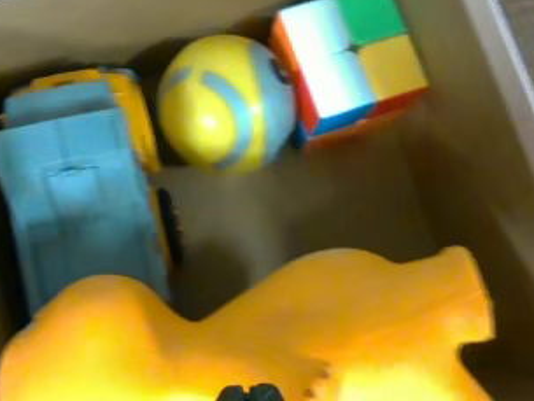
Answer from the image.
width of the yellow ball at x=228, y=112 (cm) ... 5.3
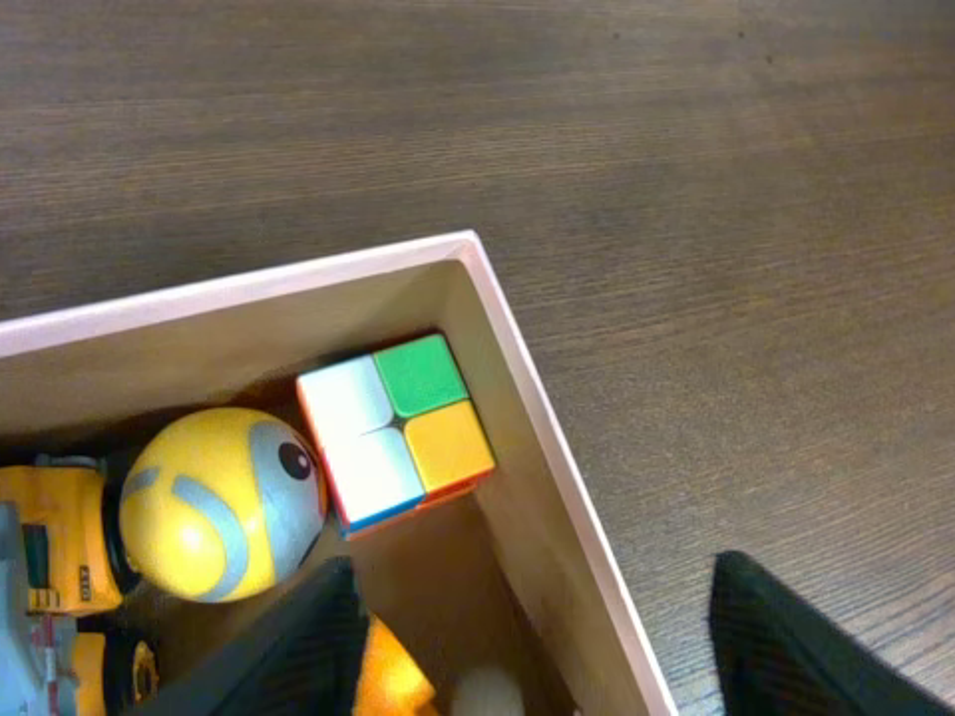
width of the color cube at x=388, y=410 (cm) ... 4.9
